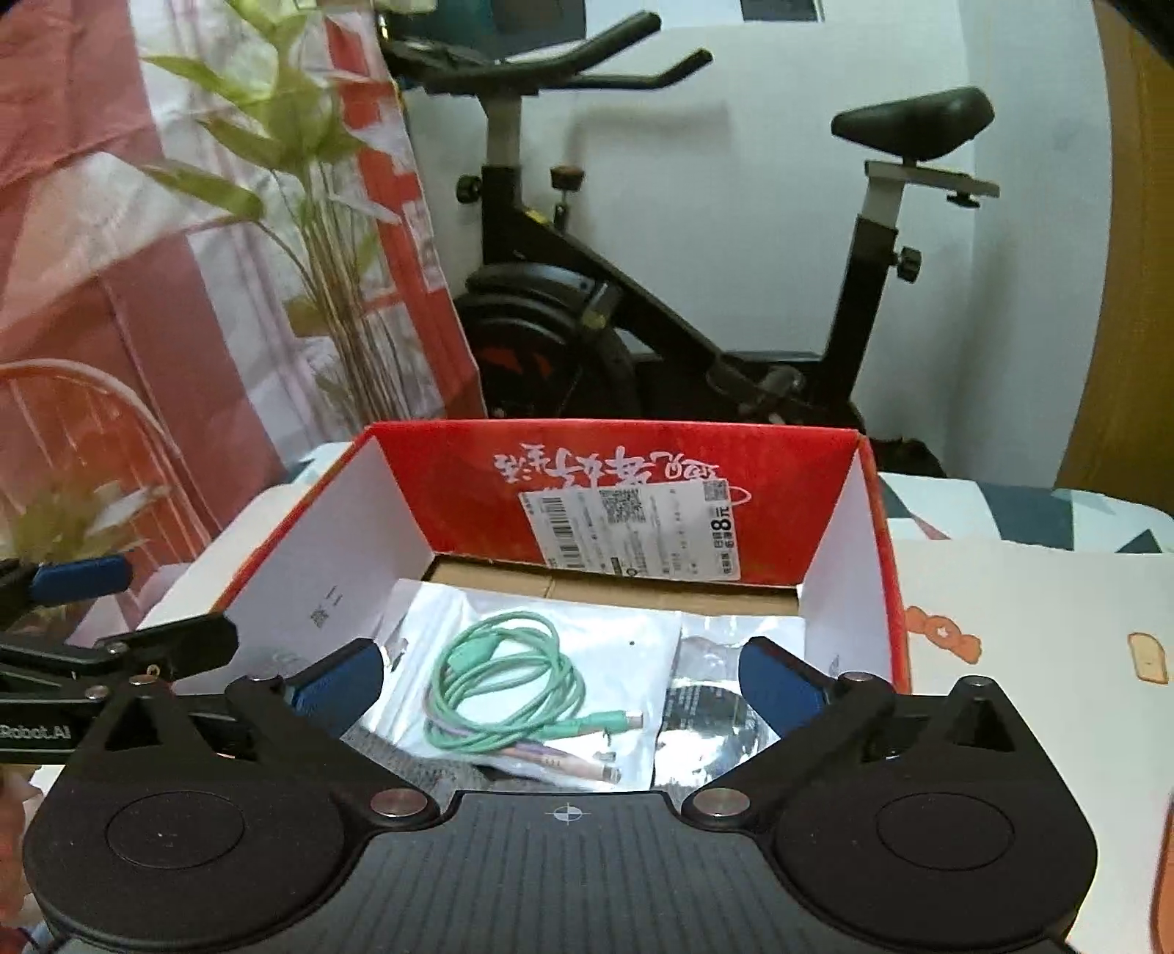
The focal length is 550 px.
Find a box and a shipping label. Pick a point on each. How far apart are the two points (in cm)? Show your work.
Box: pixel (610, 478), depth ~ 31.5 cm
Shipping label: pixel (632, 533), depth ~ 33.3 cm
Gap in the image plane ~ 3.6 cm
Depth gap = 33.3 - 31.5 = 1.8 cm
Total distance = sqrt(gap in the image plane**2 + depth gap**2) = sqrt(3.6**2 + 1.8**2) = 4.0 cm
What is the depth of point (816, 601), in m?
0.279
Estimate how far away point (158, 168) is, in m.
0.349
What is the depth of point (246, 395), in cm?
53.2
